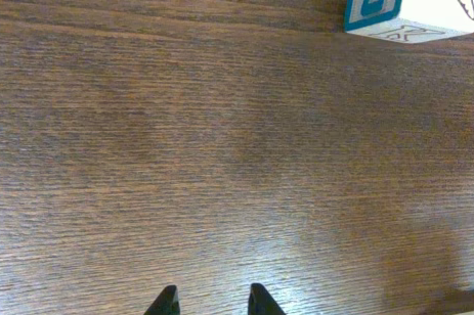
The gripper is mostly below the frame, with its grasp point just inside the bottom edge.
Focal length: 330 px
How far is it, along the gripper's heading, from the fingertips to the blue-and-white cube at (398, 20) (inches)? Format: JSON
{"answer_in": 1.8}
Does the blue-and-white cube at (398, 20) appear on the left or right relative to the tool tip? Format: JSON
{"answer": "right"}
